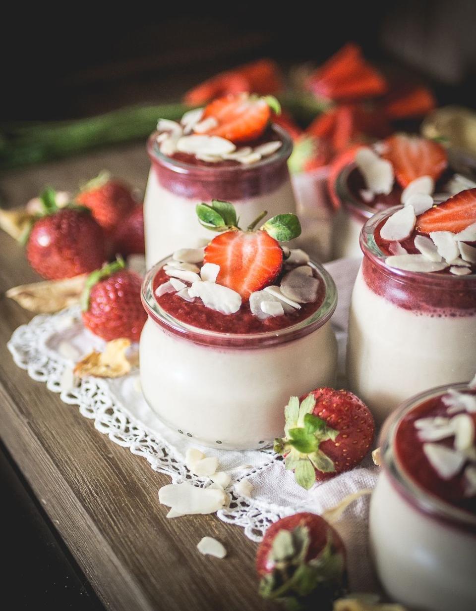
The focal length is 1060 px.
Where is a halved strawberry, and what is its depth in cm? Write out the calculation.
Pixel: (245, 260)
Edge pixels: (205, 252), (280, 267)
Size in the image = sqrt((280 - 205)^2 + (267 - 252)^2) = 76 px
Physical size: about 2.9 cm
Distance from the camera = focal length * physical size / size in the image = 1060 * 2.9 / 76 = 40.4 cm
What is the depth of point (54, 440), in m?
0.428
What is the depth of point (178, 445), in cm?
41.9
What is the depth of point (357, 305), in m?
0.412
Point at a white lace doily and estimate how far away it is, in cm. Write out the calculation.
Pixel: (170, 447)
Edge pixels: (14, 337), (366, 524)
Size in the image = sqrt((366 - 14)^2 + (524 - 337)^2) = 399 px
Physical size: about 15.8 cm
Distance from the camera = focal length * physical size / size in the image = 1060 * 15.8 / 399 = 42.0 cm
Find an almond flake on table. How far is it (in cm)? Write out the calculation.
Pixel: (191, 498)
Edge pixels: (158, 495), (225, 502)
Size in the image = sqrt((225 - 158)^2 + (502 - 495)^2) = 67 px
Physical size: about 2.5 cm
Distance from the camera = focal length * physical size / size in the image = 1060 * 2.5 / 67 = 39.6 cm
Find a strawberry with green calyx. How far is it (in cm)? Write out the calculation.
Pixel: (324, 434)
Edge pixels: (286, 469), (360, 400)
Size in the image = sqrt((360 - 286)^2 + (469 - 400)^2) = 101 px
Physical size: about 3.6 cm
Distance from the camera = focal length * physical size / size in the image = 1060 * 3.6 / 101 = 37.8 cm
